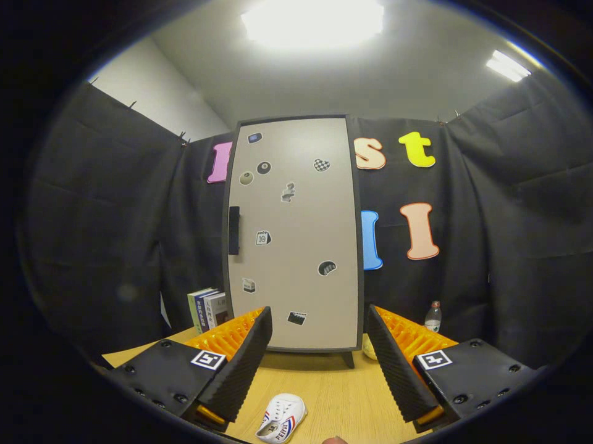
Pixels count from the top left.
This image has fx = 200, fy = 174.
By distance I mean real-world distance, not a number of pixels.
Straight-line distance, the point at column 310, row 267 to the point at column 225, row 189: 35.4 cm.
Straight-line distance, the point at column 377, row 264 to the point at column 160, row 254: 125.3 cm.
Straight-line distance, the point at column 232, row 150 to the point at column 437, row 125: 122.3 cm.
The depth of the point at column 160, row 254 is 104.5 cm.
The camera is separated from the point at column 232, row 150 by 59.4 cm.
